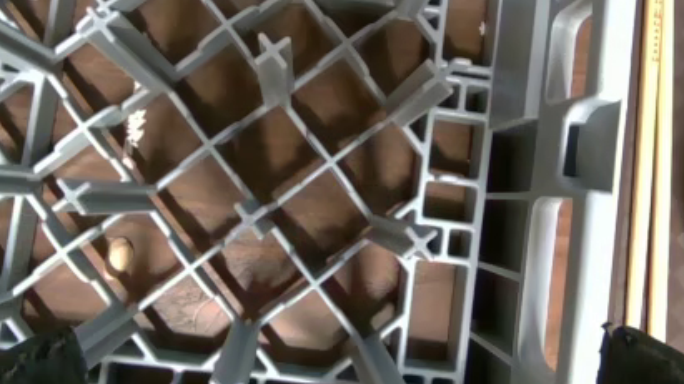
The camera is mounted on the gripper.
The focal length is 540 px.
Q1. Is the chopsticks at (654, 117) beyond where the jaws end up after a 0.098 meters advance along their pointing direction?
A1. yes

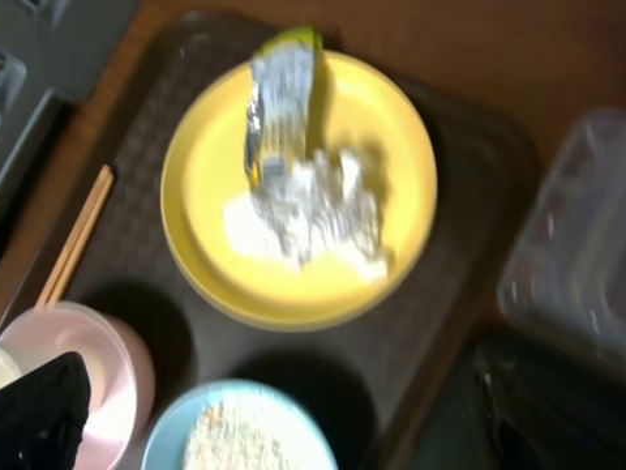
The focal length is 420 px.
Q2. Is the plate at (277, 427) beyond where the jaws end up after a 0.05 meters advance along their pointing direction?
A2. yes

